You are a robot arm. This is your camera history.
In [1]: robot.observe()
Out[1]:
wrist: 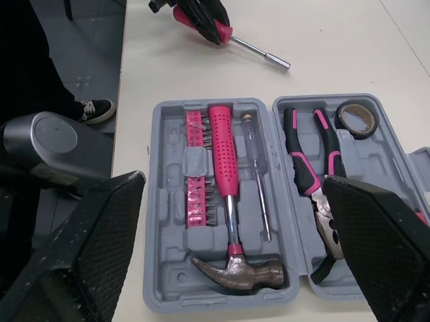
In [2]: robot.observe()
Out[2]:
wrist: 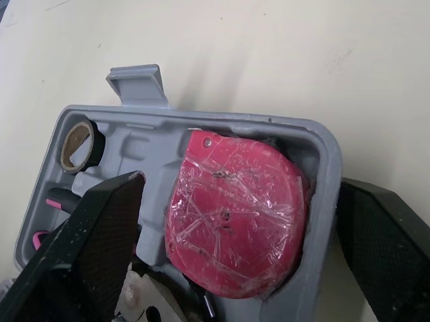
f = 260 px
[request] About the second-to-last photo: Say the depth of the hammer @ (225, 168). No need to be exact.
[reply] 25 centimetres
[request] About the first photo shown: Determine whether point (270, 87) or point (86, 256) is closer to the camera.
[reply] Point (86, 256)
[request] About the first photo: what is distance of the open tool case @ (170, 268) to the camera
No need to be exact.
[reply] 21 centimetres
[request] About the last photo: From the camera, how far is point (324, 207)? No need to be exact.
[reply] 7 centimetres
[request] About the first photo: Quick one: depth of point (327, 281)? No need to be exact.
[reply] 21 centimetres
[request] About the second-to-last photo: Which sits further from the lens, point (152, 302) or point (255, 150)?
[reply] Point (255, 150)
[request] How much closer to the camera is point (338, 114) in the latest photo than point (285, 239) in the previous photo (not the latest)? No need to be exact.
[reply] 12 centimetres
